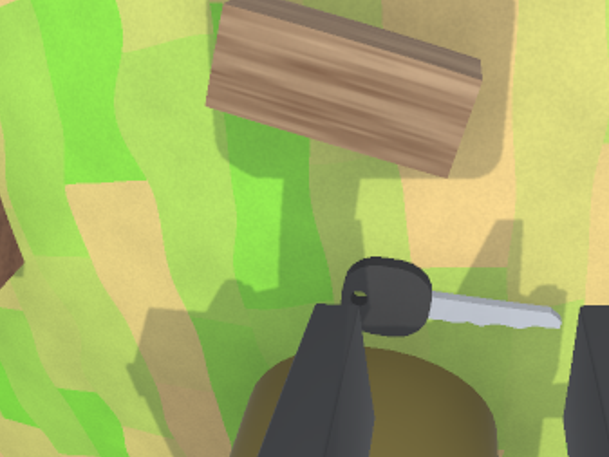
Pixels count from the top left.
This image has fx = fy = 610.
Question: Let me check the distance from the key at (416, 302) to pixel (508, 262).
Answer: 0.022 m

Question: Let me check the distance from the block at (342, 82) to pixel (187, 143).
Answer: 0.042 m

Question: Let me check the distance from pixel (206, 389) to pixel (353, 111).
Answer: 0.099 m

